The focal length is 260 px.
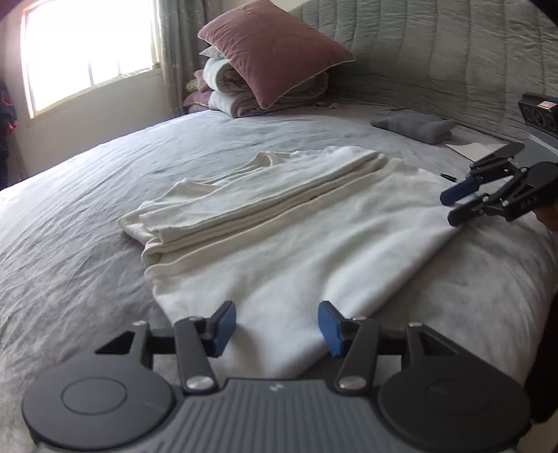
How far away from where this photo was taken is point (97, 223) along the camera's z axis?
326mm

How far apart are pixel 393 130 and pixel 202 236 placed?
57.9cm

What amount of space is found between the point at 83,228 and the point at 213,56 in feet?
3.93

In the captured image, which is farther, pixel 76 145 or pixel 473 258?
pixel 76 145

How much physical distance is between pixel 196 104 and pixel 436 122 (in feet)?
6.15

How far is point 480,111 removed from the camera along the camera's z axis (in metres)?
0.55

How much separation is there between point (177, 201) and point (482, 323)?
0.33 metres

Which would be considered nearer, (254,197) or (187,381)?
(187,381)

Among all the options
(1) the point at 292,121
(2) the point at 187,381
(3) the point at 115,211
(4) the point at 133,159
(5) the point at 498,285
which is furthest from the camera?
(1) the point at 292,121

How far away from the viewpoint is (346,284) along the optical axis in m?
0.17

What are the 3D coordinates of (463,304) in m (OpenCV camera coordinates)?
(0.140, 0.044, 0.156)

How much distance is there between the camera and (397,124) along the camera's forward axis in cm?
55.4

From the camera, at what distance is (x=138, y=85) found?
1820 mm

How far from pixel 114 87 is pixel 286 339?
262.4cm

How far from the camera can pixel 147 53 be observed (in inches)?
70.92

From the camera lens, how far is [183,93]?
193.3 cm

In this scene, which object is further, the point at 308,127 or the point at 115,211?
the point at 308,127

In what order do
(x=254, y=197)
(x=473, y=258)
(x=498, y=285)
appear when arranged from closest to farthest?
(x=498, y=285) → (x=473, y=258) → (x=254, y=197)

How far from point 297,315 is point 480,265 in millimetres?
177

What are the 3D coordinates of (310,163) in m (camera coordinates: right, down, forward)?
(0.049, -0.119, 0.363)

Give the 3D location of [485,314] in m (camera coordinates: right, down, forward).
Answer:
(0.156, 0.051, 0.143)

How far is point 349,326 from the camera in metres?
0.10

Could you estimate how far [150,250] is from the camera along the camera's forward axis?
0.730ft
